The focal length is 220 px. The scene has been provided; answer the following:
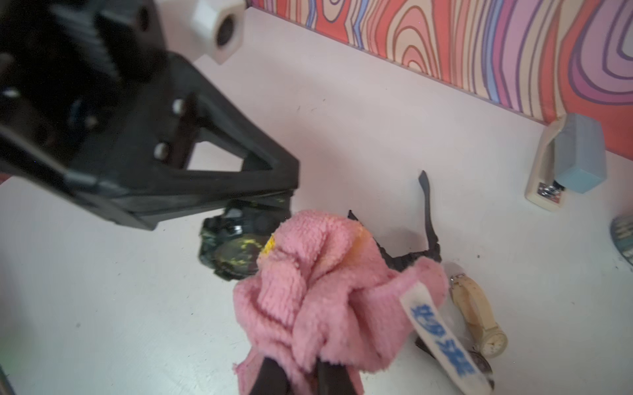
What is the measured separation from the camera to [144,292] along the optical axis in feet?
0.900

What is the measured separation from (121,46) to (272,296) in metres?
0.098

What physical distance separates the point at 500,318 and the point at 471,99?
34.6 centimetres

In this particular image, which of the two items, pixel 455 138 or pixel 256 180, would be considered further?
pixel 455 138

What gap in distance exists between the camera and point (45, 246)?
0.303 metres

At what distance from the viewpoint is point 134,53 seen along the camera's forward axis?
0.082 meters

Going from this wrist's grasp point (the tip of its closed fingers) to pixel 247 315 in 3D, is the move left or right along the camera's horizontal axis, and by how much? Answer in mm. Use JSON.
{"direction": "left", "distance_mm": 20}

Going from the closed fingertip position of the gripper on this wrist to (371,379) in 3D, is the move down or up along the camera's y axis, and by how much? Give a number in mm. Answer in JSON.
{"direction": "down", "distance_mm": 128}

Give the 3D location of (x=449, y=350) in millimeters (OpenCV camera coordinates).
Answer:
(45, 44, 69)

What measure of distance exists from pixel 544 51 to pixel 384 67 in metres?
0.244

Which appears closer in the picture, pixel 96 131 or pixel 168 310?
pixel 96 131

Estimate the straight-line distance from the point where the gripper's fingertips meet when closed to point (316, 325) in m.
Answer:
0.032

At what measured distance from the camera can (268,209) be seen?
0.114 metres

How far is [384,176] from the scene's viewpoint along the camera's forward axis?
1.113 feet

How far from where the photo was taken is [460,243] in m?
0.293

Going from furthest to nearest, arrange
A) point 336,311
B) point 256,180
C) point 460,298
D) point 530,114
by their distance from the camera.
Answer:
1. point 530,114
2. point 460,298
3. point 256,180
4. point 336,311

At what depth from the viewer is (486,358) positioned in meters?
0.237

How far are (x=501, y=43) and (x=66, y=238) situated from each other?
2.381 ft

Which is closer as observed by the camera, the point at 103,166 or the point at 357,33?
the point at 103,166

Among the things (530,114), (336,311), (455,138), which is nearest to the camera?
(336,311)

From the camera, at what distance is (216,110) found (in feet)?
0.352

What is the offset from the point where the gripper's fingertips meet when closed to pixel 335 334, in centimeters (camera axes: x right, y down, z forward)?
(0.8, -1.2, -2.8)

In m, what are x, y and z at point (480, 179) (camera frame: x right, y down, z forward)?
(0.265, -0.025, 0.335)

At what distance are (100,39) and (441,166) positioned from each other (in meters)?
0.392

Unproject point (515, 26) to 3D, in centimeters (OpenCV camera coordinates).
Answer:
(33.0, -25.2, 34.9)

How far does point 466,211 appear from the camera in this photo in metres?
0.312

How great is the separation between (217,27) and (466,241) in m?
0.345
